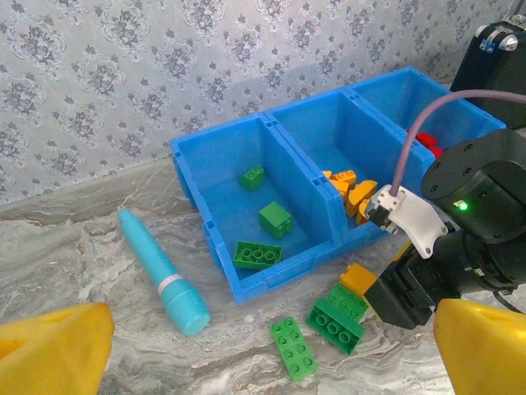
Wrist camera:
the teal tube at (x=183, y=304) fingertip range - 31.7 cm.
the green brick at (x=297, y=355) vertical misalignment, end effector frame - Down by 24.5 cm.
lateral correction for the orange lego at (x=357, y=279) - Right.
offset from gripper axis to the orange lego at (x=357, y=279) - Right by 11.0 cm, down by 19.7 cm.
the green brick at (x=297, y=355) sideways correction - Right by 3.1 cm.
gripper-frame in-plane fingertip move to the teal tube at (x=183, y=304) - Left by 10.2 cm, down by 20.5 cm.
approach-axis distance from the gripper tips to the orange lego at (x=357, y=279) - 25.7 cm.
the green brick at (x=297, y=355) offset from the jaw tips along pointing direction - 18.2 cm.
